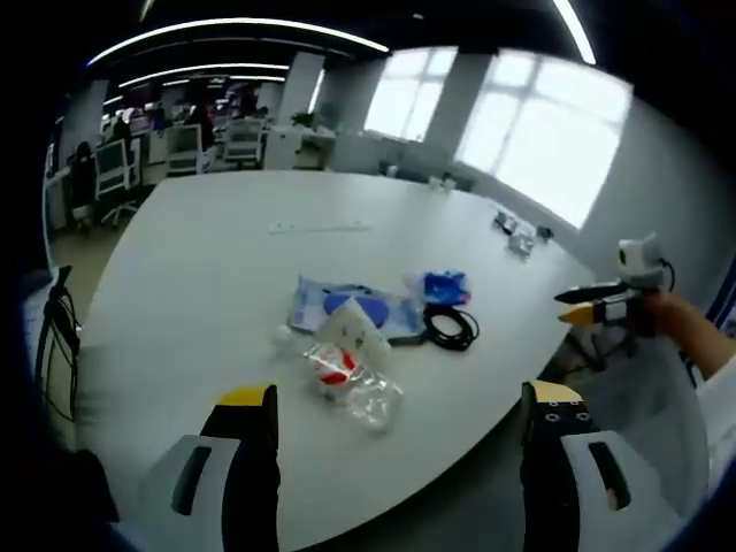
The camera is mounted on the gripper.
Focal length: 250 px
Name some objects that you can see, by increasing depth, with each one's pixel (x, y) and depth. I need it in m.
1. clear plastic bag: [367, 395]; 0.248 m
2. blue wipes package: [398, 319]; 0.407 m
3. black coiled cable: [469, 331]; 0.439 m
4. office chair: [242, 137]; 2.108 m
5. green potted plant: [301, 119]; 2.773 m

